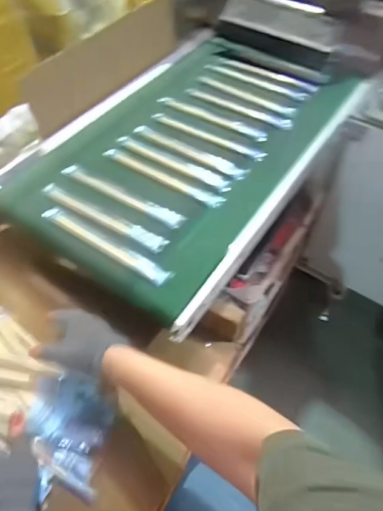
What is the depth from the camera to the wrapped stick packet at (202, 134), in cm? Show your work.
Opposite edges: (152, 116), (263, 157)
Real size parallel to the image plane: about 21.7 cm
Apparent size = sqrt((263 - 152)^2 + (157 - 116)^2) = 118 px
Focal length: about 360 px
Depth = focal length * real size / apparent size = 360 * 21.7 / 118 = 66.2 cm
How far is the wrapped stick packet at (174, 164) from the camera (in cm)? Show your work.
Opposite edges: (119, 138), (230, 189)
Real size parallel to the image plane: about 21.2 cm
Apparent size = sqrt((230 - 119)^2 + (189 - 138)^2) = 122 px
Depth = focal length * real size / apparent size = 360 * 21.2 / 122 = 62.6 cm
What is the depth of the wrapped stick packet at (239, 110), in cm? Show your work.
Opposite edges: (186, 92), (291, 126)
Real size parallel to the image plane: about 21.6 cm
Apparent size = sqrt((291 - 186)^2 + (126 - 92)^2) = 110 px
Depth = focal length * real size / apparent size = 360 * 21.6 / 110 = 70.7 cm
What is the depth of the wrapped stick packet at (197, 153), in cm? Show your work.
Opposite edges: (135, 128), (244, 176)
Real size parallel to the image plane: about 21.3 cm
Apparent size = sqrt((244 - 135)^2 + (176 - 128)^2) = 119 px
Depth = focal length * real size / apparent size = 360 * 21.3 / 119 = 64.4 cm
